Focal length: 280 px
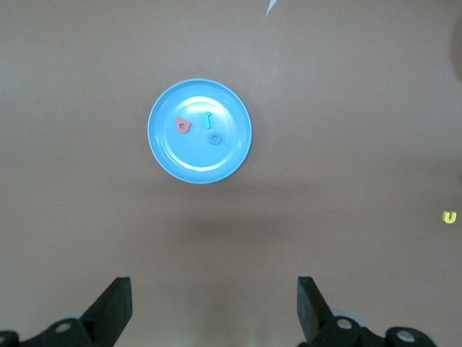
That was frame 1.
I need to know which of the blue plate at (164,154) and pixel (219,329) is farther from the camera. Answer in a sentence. Pixel (219,329) is farther.
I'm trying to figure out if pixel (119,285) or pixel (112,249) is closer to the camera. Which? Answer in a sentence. Pixel (119,285) sits closer.
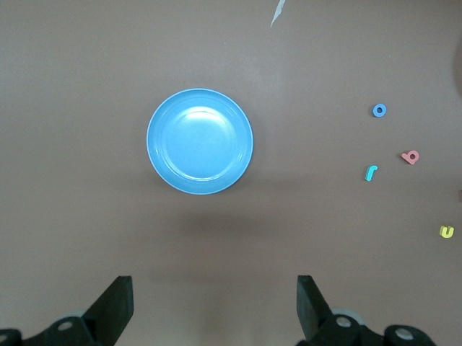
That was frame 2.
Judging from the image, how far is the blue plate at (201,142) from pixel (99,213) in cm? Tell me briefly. Close to 25.4 cm.
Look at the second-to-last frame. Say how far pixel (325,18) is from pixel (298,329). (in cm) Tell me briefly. Straight line: 65.1 cm.
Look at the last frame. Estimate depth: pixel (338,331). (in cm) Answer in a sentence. It's 9.8 cm away.
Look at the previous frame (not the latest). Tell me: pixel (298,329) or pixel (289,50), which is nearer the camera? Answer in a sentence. The closer one is pixel (289,50).
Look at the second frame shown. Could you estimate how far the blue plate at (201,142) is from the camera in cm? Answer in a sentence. I'd say 53.4 cm.
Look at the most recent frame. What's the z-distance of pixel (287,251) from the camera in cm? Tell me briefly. About 58.6 cm from the camera.
